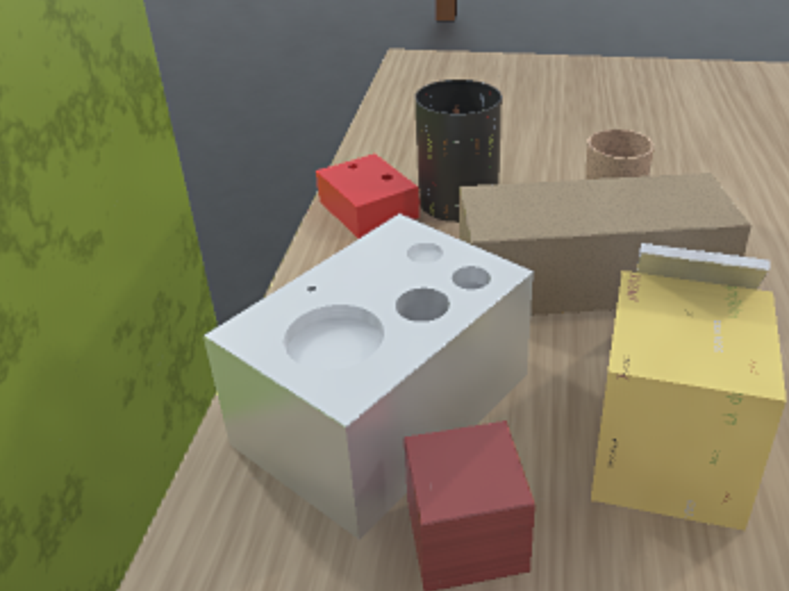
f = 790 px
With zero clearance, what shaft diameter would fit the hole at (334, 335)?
5 cm.
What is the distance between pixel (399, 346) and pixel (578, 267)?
16 cm.
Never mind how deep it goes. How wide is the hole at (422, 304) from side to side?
3 cm.
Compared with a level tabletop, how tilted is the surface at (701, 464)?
90°.
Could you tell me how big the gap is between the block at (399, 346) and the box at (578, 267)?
2 cm.
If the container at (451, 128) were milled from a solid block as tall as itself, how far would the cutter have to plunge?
9 cm.
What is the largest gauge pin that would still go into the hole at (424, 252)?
2 cm.
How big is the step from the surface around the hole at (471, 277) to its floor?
1 cm.
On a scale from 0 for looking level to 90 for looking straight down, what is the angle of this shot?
37°.
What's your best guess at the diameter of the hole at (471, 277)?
2 cm.
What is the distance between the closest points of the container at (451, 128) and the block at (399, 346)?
11 cm.
